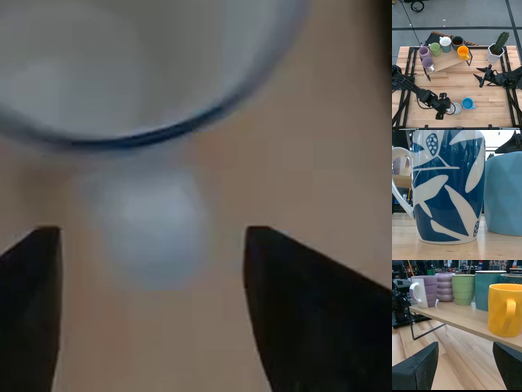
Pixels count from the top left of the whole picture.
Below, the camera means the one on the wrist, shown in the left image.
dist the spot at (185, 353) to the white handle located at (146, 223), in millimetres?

About 48 millimetres.

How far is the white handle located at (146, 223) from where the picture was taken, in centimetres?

About 22 centimetres.

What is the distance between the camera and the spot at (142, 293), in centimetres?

About 22 centimetres.

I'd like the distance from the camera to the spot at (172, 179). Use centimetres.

About 23 centimetres.

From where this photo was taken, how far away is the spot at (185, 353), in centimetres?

About 22 centimetres.

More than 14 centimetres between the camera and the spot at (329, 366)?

Nope.

